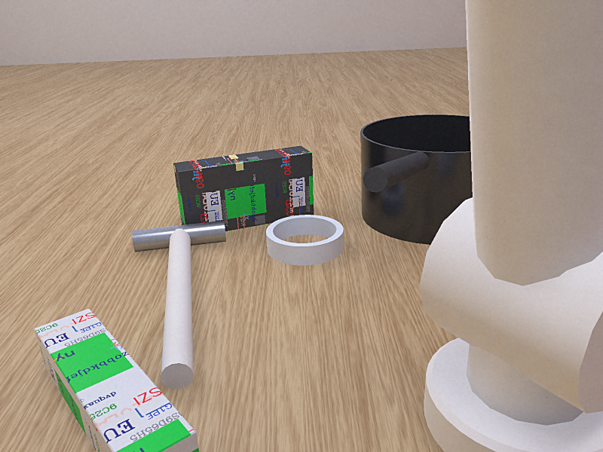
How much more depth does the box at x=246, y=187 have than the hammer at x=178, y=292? by 0.178 metres
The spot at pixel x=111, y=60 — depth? It's about 2.679 metres away.
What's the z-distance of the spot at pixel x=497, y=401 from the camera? It's 0.337 metres away.
